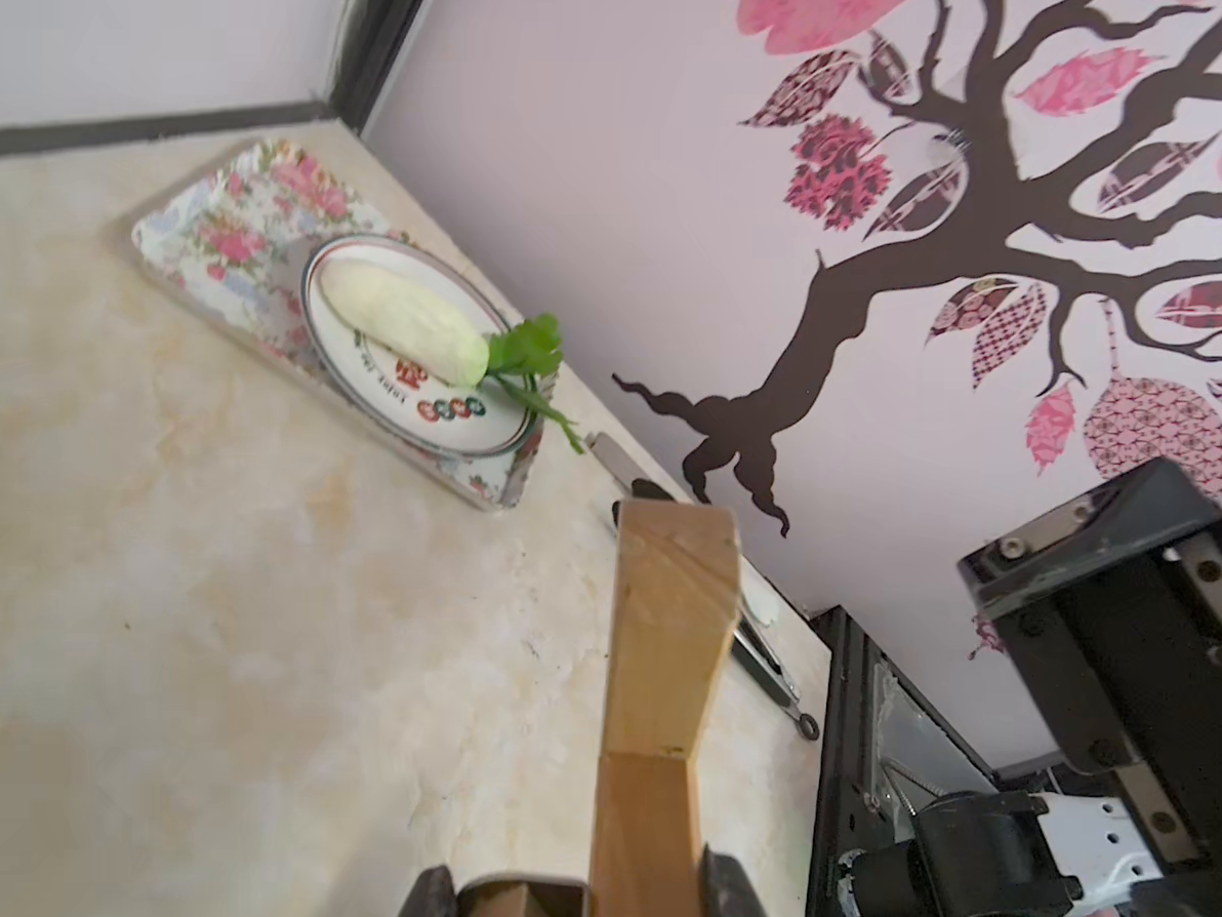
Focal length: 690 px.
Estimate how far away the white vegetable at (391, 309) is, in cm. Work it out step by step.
True size ≈ 13.3 cm
Endpoints: (325, 268), (487, 369)
Size in pixels = √((487 - 325)² + (369 - 268)²) = 191 px
Depth = focal length × true size / size in pixels = 690 × 13.3 / 191 = 48.0 cm
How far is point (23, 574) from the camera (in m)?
0.308
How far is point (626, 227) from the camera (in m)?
0.695
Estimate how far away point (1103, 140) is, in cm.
53.2
